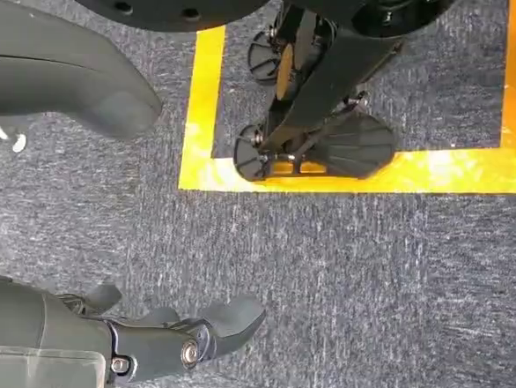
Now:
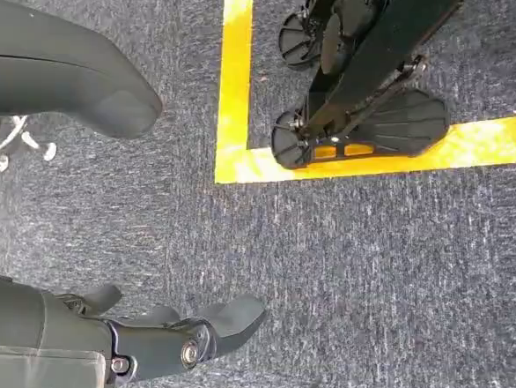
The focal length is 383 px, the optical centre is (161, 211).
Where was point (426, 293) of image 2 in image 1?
[363, 307]
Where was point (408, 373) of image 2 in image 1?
[341, 381]
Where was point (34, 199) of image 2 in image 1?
[1, 190]
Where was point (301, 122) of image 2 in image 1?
[261, 137]
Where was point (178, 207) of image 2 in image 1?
[141, 209]
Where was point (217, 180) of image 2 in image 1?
[181, 185]
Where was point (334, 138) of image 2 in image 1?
[291, 156]
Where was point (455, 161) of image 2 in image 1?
[398, 187]
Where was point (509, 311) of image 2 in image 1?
[432, 328]
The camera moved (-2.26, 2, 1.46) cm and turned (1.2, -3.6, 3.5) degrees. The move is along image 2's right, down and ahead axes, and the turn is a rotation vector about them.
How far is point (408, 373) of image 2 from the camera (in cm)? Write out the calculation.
Match in image 1: (341, 381)
Lens distortion: small
Corrected for the turn = (341, 381) rotated by (-1.2, 3.6, -3.5) degrees = (384, 384)
Parallax in x = 384 - 408 = -24 px
Pixels from centre = 384 - 161 = 223 px
Depth = (focal length · move right - pixels from centre · move ahead) / parallax = (383 · (-2.26) - 223 · 1.46) / (-24) = (-865.58 - 325.58) / (-24) = -1191.16 / (-24) = 49.6 cm
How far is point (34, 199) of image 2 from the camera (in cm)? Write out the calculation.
Match in image 1: (1, 190)
Lens distortion: small
Corrected for the turn = (1, 190) rotated by (-1.2, 3.6, -3.5) degrees = (28, 207)
Parallax in y = 207 - 199 = 8 px, too small to triangulate
Depth ≈ 94.0 cm
